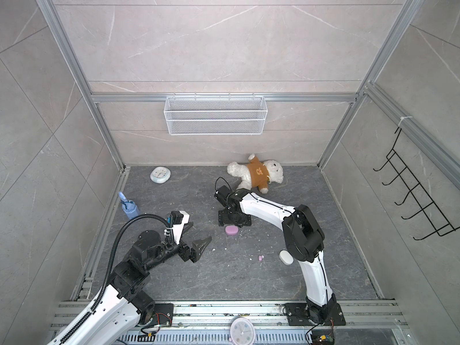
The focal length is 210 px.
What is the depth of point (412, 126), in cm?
68.0
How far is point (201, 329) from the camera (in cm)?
72.3
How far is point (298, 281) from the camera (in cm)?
82.5
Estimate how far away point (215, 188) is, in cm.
112.4
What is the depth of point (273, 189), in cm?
111.8
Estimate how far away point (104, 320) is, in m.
0.477
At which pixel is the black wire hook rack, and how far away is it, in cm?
(442, 226), 59.3 cm
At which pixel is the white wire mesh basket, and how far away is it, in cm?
(181, 110), 93.9 cm
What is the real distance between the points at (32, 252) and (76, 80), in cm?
66.8
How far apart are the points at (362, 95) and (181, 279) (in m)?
1.102
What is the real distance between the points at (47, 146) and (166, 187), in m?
0.547
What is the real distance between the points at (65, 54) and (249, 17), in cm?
68.7
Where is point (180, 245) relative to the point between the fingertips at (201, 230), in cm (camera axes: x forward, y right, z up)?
-9.2, -5.4, -2.1
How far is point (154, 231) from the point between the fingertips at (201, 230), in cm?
18.5
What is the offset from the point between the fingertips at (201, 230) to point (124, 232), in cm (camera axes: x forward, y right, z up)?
-20.0, -17.0, 4.0
